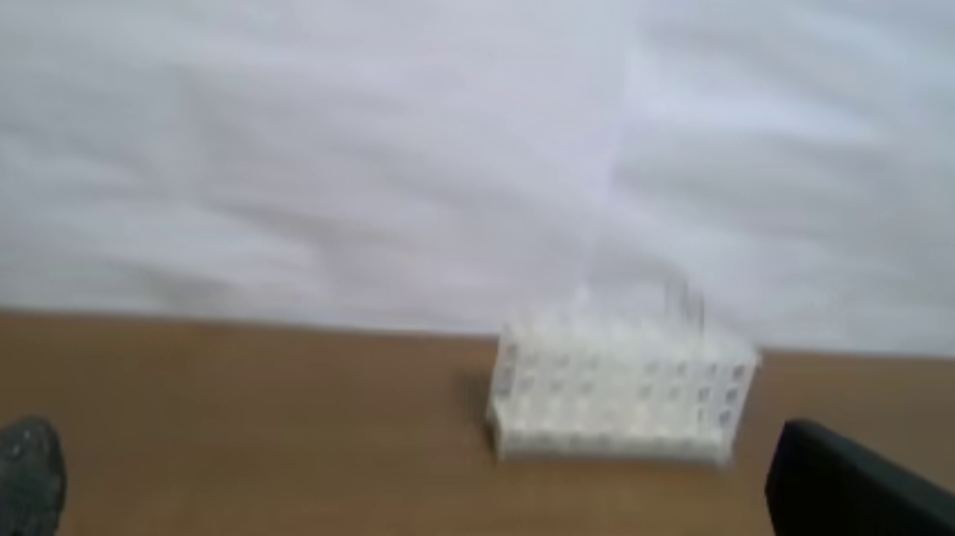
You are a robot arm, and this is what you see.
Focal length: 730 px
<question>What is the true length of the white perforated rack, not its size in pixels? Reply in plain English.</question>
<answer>186 mm or so.</answer>
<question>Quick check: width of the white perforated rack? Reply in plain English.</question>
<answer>The white perforated rack: about 105 mm.</answer>
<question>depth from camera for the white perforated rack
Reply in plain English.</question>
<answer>Its depth is about 513 mm.</answer>
